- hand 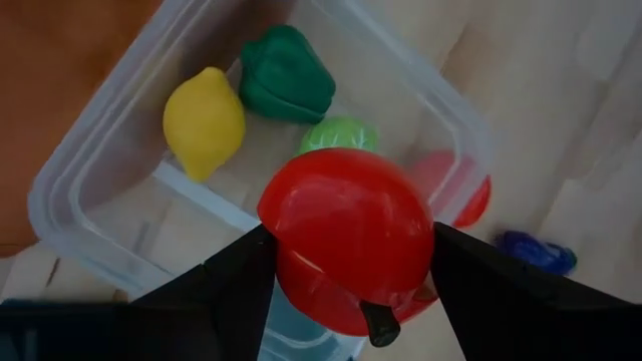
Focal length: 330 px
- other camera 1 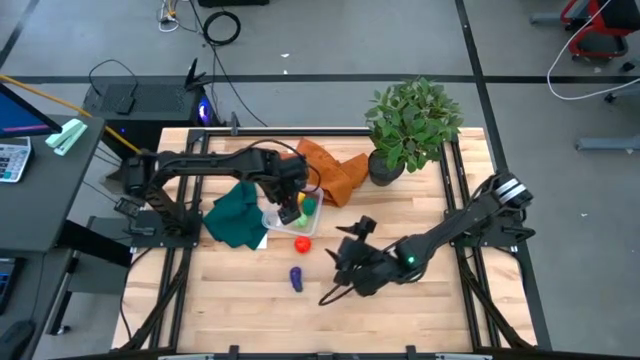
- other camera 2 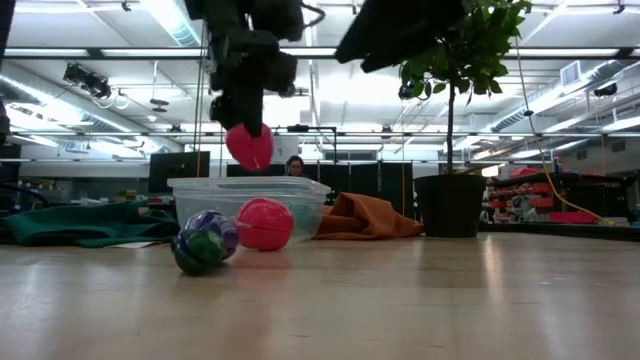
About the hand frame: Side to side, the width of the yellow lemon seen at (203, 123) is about 44 millimetres.
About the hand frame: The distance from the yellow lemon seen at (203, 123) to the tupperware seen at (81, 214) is 70 millimetres.
